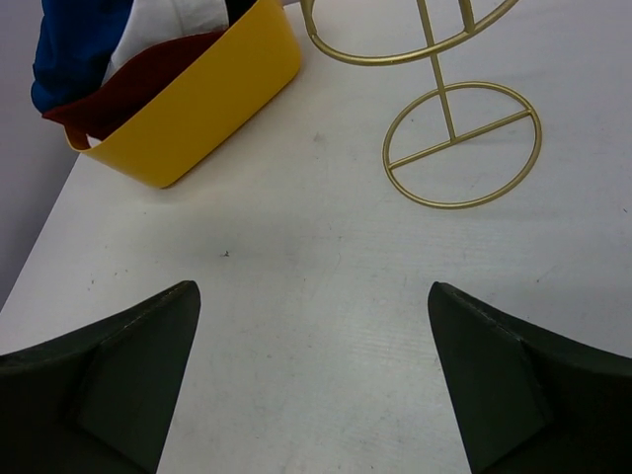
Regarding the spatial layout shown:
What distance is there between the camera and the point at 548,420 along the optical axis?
7.1cm

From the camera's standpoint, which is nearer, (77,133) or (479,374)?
(479,374)

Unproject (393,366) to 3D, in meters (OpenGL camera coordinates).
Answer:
(0.065, -0.107, -0.315)

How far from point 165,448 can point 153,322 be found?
0.335 m

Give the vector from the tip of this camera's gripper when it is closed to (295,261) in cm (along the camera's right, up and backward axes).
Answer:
(-1.6, -0.7, -24.8)

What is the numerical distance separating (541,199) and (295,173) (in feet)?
0.815

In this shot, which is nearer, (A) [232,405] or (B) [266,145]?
(A) [232,405]

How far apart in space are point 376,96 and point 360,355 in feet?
0.935

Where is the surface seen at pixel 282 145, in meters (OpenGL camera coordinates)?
(-0.038, 0.110, -0.474)

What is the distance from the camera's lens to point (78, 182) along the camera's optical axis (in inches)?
25.53

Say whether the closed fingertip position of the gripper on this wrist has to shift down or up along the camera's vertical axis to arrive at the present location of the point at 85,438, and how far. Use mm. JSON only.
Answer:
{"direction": "down", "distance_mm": 22}

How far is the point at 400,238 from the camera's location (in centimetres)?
35.9

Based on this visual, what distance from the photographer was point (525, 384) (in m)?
0.079

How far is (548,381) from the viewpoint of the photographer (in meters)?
0.071

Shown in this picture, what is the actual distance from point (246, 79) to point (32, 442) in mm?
455

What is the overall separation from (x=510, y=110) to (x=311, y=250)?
0.232 metres

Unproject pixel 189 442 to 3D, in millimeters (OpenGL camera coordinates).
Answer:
(-118, -196, -365)

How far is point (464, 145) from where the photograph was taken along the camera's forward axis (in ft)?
1.212

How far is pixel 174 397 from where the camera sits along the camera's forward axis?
125 mm

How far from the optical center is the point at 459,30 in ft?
1.409

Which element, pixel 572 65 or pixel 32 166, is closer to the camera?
pixel 572 65

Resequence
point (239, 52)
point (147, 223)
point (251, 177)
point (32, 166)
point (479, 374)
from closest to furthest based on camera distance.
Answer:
point (479, 374)
point (239, 52)
point (251, 177)
point (147, 223)
point (32, 166)

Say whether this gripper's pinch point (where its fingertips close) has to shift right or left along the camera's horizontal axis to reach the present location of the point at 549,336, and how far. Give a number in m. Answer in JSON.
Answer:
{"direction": "right", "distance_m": 0.058}

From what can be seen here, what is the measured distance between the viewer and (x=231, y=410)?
36.1 cm

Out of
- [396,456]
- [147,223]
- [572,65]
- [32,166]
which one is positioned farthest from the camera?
[32,166]

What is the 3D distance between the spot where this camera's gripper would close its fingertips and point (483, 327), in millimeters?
69

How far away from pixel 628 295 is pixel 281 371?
27.6 centimetres
